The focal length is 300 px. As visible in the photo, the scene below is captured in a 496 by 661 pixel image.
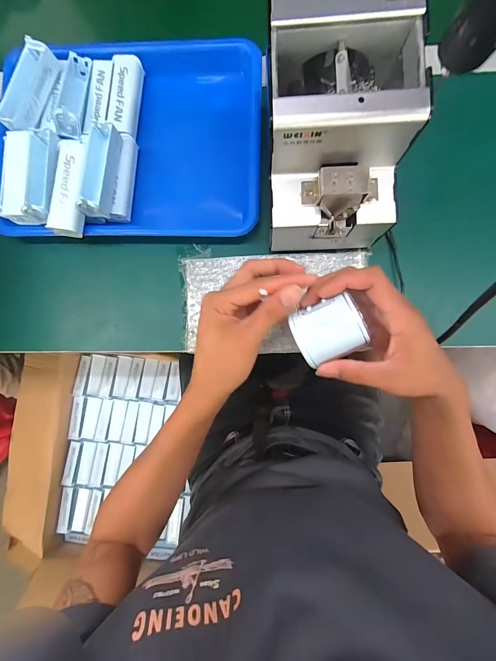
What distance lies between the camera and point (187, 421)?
28.0cm

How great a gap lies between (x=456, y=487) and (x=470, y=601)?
0.124 meters

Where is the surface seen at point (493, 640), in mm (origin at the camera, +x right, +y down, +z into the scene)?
(157, 198, 189)

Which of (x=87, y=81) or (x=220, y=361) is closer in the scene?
(x=220, y=361)

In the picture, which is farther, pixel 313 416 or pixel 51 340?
pixel 313 416

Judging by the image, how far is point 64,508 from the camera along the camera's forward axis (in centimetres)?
71.6

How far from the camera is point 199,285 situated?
37.3 centimetres

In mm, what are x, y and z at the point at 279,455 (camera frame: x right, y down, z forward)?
(47, 190, 449)

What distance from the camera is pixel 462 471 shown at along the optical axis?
314 millimetres

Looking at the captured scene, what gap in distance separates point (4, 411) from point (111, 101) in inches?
40.72

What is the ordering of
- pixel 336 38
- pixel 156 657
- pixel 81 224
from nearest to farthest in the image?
pixel 156 657
pixel 336 38
pixel 81 224

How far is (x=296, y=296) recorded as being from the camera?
25.0cm

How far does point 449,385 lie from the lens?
275 mm

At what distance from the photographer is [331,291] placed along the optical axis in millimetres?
255

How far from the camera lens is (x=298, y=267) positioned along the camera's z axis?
28.7 centimetres

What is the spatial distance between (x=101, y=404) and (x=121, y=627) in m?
0.592

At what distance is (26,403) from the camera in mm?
773

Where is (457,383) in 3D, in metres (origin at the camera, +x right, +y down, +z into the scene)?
(0.195, 0.049, 0.275)

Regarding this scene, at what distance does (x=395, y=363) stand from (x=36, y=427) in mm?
858

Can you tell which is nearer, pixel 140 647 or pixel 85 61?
pixel 140 647

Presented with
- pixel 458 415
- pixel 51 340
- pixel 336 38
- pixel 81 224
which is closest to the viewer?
pixel 336 38

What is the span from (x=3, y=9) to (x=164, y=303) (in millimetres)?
582

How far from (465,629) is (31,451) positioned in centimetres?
92.1
